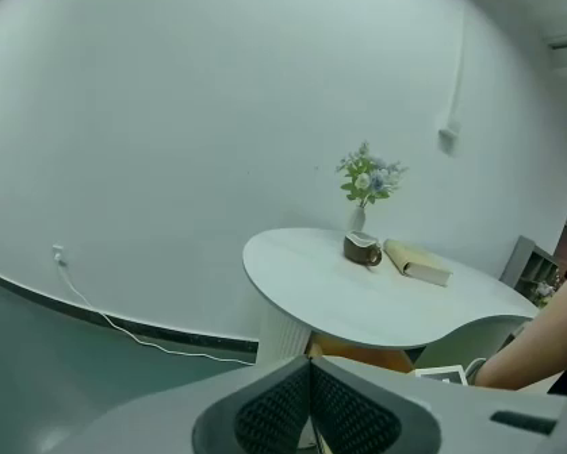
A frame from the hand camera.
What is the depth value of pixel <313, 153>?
29.0 inches.
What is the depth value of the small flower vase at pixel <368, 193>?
20.8 inches.
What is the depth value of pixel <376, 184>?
19.8 inches.
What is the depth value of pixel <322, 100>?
27.0 inches.
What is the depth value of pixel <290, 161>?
29.2 inches.
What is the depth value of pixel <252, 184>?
29.8 inches.
